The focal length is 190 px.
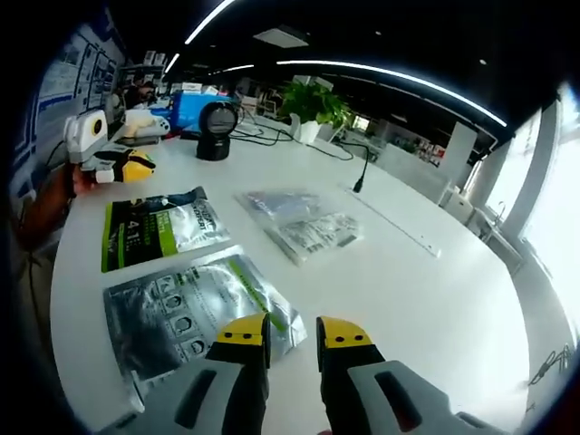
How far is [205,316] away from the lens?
0.122 metres

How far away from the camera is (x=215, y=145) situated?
367 mm

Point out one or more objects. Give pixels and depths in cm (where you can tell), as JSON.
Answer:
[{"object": "scanner", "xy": [214, 130], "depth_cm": 35.2}, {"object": "green pouch", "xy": [155, 227], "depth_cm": 17.2}, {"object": "clear packet", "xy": [299, 227]}, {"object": "white tabletop", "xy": [426, 281], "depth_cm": 24.4}, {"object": "silver pouch", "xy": [186, 313], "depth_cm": 11.8}]

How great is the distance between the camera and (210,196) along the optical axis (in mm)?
266

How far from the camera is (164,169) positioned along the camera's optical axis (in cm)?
29.2

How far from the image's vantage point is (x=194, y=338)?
0.343ft

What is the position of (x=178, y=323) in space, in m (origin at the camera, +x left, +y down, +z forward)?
(0.093, 0.076, 0.109)

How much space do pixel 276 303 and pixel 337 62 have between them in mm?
4926

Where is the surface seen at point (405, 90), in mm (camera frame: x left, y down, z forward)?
(-2558, -3257, 3324)

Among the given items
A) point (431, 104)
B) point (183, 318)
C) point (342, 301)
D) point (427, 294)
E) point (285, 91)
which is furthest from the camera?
point (431, 104)

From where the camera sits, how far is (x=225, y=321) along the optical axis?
12.5 cm

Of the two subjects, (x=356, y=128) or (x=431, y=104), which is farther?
(x=356, y=128)

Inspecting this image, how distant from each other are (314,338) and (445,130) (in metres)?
5.775

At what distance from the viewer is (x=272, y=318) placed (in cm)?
14.0

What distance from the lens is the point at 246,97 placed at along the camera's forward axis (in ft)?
3.805

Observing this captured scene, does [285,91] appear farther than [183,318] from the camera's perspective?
Yes

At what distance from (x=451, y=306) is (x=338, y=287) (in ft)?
0.655

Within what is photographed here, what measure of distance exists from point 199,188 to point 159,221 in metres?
0.087
